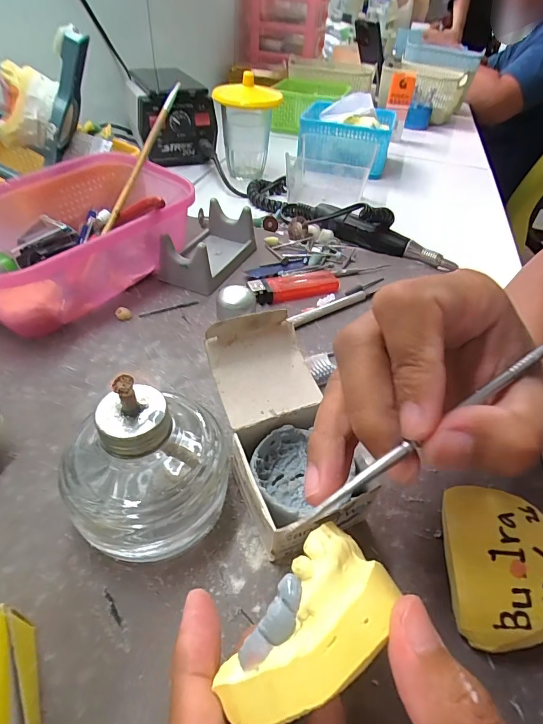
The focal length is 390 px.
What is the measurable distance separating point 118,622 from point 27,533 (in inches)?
2.50

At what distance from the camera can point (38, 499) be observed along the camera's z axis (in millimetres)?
200

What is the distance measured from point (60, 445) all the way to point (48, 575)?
7.1 centimetres

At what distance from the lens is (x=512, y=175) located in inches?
43.79

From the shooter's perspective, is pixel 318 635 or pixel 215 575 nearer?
pixel 318 635

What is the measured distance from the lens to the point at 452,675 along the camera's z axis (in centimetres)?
9.8

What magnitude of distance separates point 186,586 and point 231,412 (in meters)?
0.08

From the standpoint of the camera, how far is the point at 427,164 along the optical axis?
25.91 inches

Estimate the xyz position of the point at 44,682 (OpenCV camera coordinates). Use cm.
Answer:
(-8.7, 12.3, 15.0)

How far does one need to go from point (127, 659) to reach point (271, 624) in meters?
0.09

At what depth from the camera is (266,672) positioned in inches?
4.05

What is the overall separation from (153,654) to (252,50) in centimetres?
120.0

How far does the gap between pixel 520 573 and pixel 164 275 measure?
31.1 cm

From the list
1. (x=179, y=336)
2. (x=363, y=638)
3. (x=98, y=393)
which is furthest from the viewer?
(x=179, y=336)

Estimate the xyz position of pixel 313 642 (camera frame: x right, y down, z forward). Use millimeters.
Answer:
(11, 74, 104)

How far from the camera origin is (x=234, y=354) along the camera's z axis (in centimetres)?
21.1

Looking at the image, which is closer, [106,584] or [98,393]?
[106,584]

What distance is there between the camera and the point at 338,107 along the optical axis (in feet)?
2.00

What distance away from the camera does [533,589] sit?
155 millimetres

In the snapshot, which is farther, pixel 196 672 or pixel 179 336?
pixel 179 336

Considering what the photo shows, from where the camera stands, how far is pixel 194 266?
322 mm

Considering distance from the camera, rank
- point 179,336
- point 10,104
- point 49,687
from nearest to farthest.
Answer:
point 49,687, point 179,336, point 10,104

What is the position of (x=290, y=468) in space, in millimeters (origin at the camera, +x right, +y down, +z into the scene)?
(10, 56, 207)
